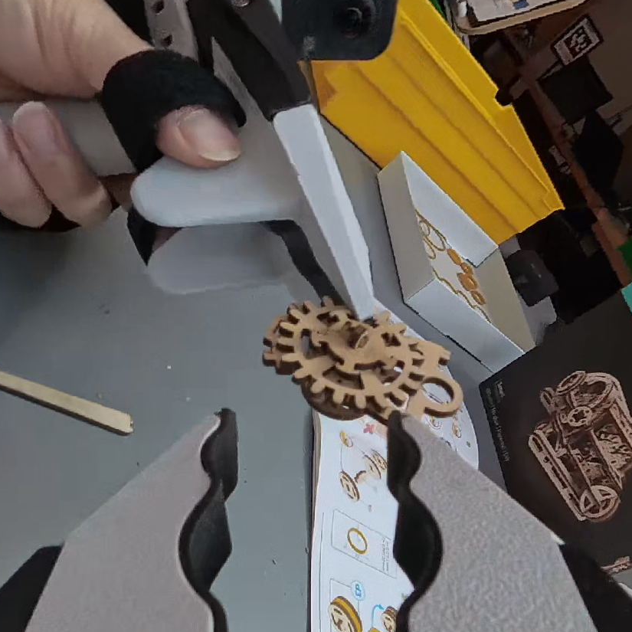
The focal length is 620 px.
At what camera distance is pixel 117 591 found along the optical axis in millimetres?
78

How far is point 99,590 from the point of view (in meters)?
0.08

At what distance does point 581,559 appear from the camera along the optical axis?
3.33 inches

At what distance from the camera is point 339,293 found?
0.629ft

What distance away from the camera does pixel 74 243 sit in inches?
11.31

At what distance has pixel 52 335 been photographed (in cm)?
24.6

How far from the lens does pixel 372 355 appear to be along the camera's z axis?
17.6cm

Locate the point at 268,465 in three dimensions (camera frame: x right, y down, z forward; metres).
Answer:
(-0.023, 0.073, 0.286)

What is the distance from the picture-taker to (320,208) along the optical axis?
192 mm

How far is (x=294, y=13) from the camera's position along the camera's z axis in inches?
11.32
